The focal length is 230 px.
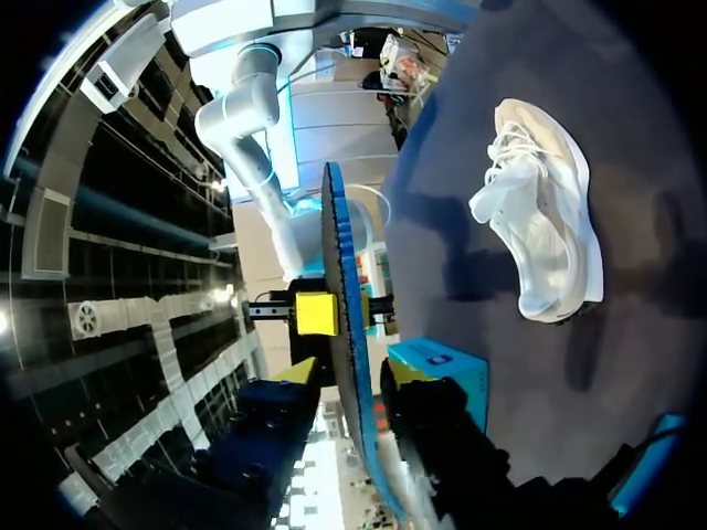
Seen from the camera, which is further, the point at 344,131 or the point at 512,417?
the point at 344,131

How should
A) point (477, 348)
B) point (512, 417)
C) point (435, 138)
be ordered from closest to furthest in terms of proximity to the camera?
point (512, 417) < point (477, 348) < point (435, 138)

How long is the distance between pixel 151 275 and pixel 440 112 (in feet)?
18.518

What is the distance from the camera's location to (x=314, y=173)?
2.065m

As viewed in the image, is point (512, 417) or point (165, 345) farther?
point (165, 345)

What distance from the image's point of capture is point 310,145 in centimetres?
222.8

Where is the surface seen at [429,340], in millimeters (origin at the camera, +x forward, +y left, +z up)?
(697, -249, -224)

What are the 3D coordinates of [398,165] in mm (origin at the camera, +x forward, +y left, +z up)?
(776, -170, 384)

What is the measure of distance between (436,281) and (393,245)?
383 millimetres

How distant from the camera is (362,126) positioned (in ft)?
7.552

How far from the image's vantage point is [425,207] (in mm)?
631

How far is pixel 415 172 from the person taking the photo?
651 millimetres

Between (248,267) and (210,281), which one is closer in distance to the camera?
(248,267)

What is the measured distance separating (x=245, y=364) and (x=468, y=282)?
8.456 metres

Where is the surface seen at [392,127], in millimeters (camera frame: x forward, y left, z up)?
(2343, -483, 1680)

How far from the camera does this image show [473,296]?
46.1 cm

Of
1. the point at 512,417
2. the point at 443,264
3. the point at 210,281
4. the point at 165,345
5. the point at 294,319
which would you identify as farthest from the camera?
the point at 210,281

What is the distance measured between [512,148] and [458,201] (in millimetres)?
285

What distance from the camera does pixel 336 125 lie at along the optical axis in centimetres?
225.3

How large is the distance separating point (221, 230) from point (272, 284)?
5.646 m

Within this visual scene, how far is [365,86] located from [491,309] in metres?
2.641

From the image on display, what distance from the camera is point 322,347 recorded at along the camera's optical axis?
21.6 centimetres

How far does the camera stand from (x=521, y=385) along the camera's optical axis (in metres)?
0.299
